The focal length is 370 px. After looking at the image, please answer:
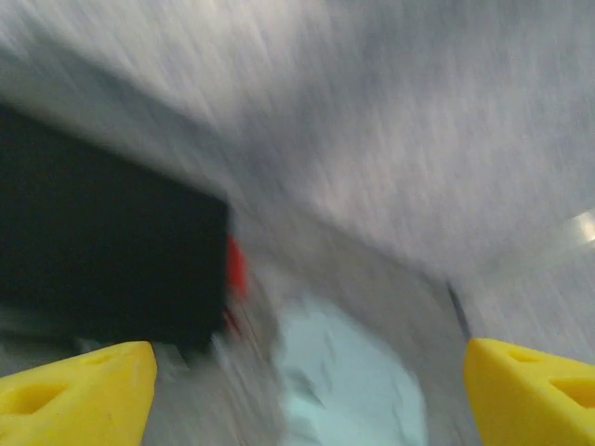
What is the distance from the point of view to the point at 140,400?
0.09m

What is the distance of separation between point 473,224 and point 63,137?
712mm

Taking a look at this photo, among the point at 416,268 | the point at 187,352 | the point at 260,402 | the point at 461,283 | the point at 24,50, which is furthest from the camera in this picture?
the point at 461,283

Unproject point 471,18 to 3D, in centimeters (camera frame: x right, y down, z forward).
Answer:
(20.9, -25.3, 44.4)

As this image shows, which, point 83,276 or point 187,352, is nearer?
point 83,276

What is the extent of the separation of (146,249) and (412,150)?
0.44m

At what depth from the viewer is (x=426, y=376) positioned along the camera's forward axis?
0.66 meters

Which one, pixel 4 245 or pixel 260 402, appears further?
pixel 260 402

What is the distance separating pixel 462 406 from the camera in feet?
2.25

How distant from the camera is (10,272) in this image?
26.8 cm

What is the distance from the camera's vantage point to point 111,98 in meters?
0.51

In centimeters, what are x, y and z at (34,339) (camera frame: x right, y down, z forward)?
(-20.3, 8.8, 27.4)

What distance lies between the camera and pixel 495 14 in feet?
1.45

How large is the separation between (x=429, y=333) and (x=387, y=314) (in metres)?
0.14

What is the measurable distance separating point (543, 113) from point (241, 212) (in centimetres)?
48.8

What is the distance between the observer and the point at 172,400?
35.8cm

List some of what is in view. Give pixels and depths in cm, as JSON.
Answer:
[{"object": "paper box", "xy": [348, 381], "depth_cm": 52.6}]

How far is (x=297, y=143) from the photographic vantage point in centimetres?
57.9
